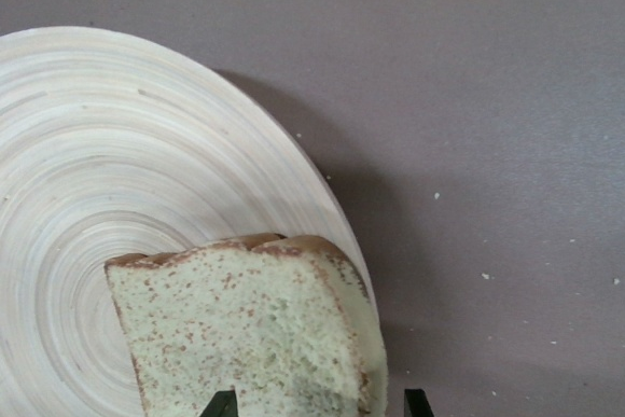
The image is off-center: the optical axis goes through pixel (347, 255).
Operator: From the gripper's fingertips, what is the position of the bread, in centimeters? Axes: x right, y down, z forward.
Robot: (-2.5, -3.4, 1.2)
